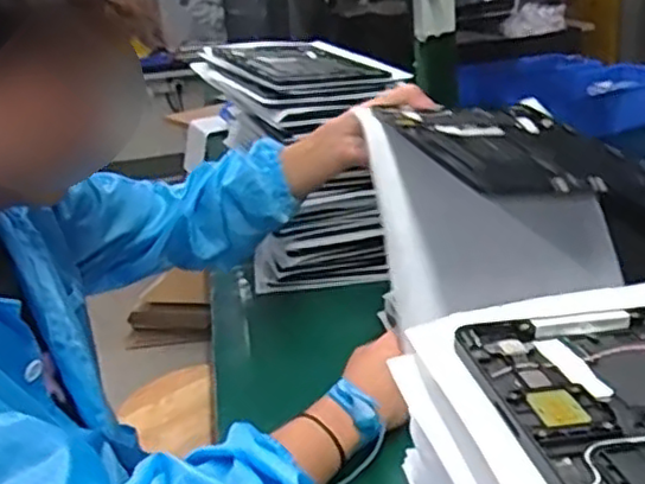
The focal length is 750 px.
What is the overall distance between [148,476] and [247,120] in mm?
690

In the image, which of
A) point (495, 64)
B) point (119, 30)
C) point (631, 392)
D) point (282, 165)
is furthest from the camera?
point (495, 64)

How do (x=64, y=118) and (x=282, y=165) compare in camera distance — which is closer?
(x=64, y=118)

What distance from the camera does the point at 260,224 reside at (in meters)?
0.812

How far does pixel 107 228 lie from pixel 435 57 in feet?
1.445

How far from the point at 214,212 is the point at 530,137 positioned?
34.5cm

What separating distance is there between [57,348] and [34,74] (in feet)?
0.845

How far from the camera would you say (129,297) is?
2337 mm

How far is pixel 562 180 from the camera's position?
532mm

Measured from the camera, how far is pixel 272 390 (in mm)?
924

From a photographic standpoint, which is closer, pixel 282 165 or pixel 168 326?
pixel 282 165

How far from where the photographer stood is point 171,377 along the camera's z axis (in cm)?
138.5

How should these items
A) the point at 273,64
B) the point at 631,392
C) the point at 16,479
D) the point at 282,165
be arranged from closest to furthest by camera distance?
the point at 631,392 < the point at 16,479 < the point at 282,165 < the point at 273,64

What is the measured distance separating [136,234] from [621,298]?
0.608 meters

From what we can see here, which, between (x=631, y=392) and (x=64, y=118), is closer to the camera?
(x=631, y=392)

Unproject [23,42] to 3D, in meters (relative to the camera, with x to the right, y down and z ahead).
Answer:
(-0.201, -0.134, 0.507)

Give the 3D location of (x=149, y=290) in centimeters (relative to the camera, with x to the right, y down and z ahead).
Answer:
(-53.5, 14.9, 234.0)

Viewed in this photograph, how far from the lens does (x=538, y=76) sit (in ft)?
6.391

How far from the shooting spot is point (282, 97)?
3.089 ft

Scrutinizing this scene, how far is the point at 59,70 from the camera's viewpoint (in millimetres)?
556

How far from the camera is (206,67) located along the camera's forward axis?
3.631ft

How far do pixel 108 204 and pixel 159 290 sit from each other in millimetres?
1579

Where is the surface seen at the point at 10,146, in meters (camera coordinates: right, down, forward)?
(-0.237, -0.072, 0.573)
